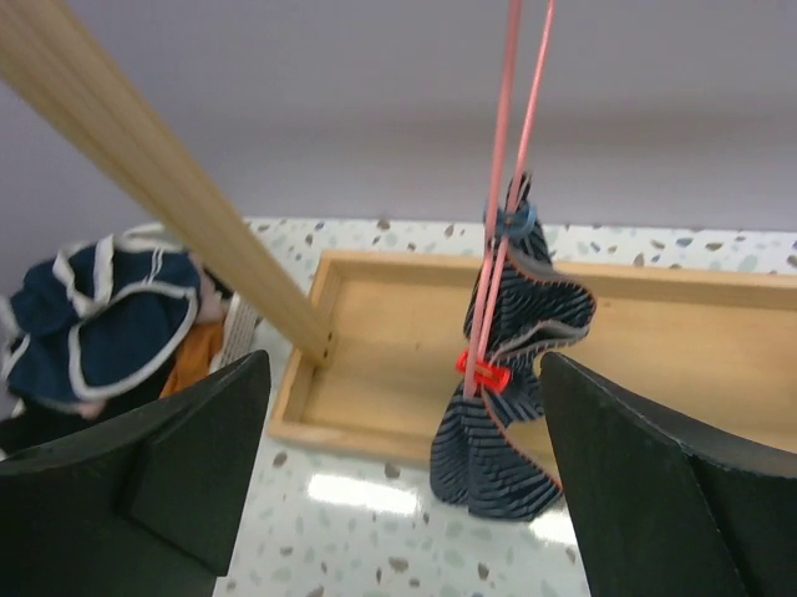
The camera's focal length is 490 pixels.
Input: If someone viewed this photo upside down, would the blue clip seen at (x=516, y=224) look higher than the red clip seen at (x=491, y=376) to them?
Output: no
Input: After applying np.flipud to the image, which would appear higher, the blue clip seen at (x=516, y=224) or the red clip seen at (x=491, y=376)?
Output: the red clip
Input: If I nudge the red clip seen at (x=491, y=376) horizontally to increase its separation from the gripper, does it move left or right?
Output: right
